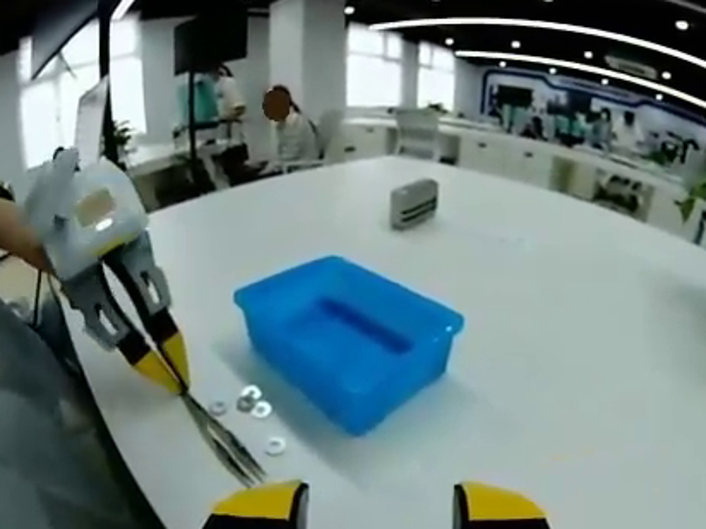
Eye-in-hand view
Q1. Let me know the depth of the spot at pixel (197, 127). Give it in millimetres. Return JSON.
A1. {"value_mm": 1719}

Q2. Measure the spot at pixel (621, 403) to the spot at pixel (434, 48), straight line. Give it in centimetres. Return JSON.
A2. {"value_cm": 709.8}

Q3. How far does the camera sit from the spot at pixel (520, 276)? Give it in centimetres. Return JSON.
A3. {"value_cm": 45.2}

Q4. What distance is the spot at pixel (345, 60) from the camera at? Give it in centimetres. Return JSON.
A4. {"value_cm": 404.5}

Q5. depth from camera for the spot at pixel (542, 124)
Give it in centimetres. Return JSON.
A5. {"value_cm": 474.1}

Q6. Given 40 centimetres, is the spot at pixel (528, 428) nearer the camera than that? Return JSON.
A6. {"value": true}

